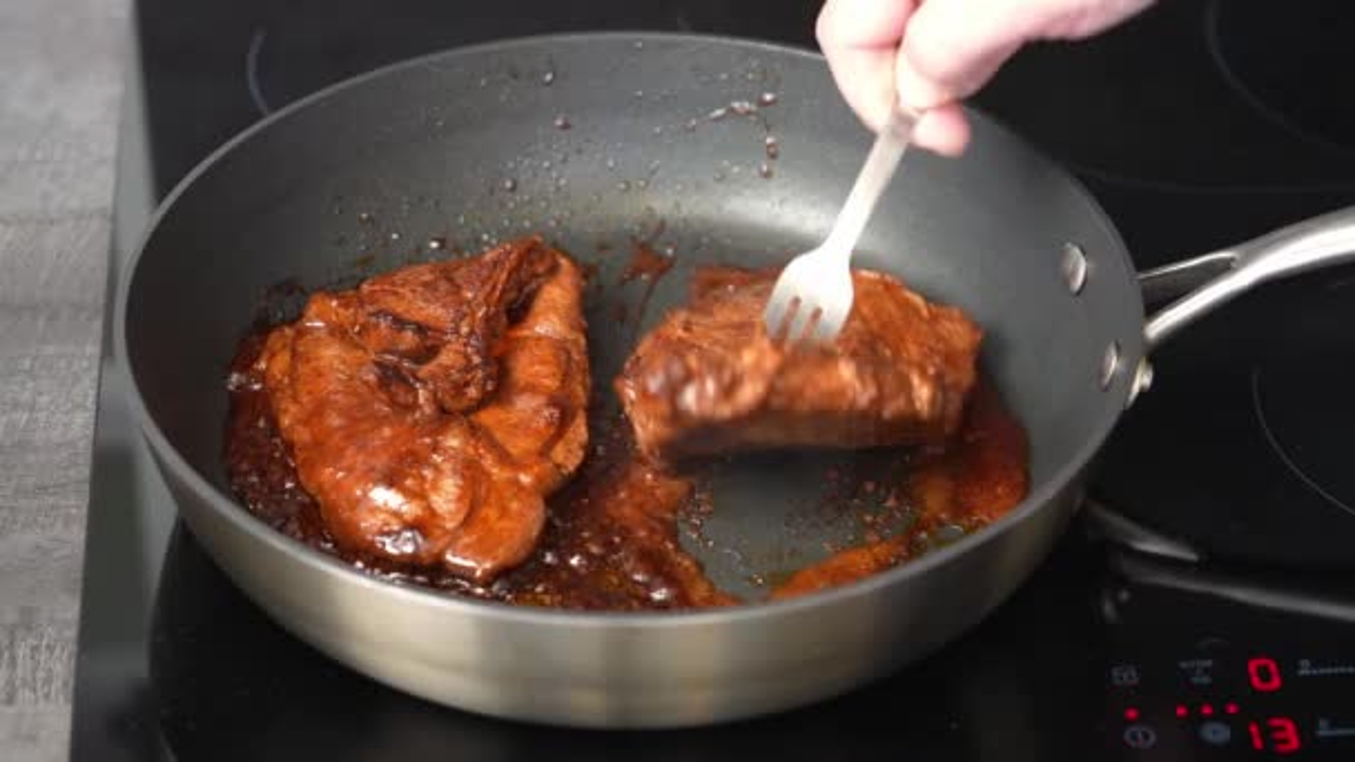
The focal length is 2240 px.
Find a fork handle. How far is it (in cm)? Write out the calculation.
Pixel: (872, 181)
Edge pixels: (834, 255), (908, 110)
Size in the image = sqrt((908 - 834)^2 + (255 - 110)^2) = 163 px
True size ≈ 4.6 cm
Distance = focal length * true size / size in the image = 2240 * 4.6 / 163 = 63.2 cm
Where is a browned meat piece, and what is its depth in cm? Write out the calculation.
Pixel: (798, 388)
Edge pixels: (616, 384), (977, 357)
Size in the image = sqrt((977 - 616)^2 + (384 - 357)^2) = 362 px
True size ≈ 10.4 cm
Distance = focal length * true size / size in the image = 2240 * 10.4 / 362 = 64.4 cm
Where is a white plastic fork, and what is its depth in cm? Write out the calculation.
Pixel: (830, 261)
Edge pixels: (790, 342), (908, 112)
Size in the image = sqrt((908 - 790)^2 + (342 - 112)^2) = 259 px
True size ≈ 7.5 cm
Distance = focal length * true size / size in the image = 2240 * 7.5 / 259 = 64.9 cm
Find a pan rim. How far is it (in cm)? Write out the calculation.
Pixel: (596, 618)
Edge pixels: (114, 333), (1104, 440)
Size in the image = sqrt((1104 - 114)^2 + (440 - 333)^2) = 996 px
True size ≈ 24.1 cm
Distance = focal length * true size / size in the image = 2240 * 24.1 / 996 = 54.2 cm
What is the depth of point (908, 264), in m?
0.729
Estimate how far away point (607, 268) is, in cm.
73.2
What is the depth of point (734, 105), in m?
0.745
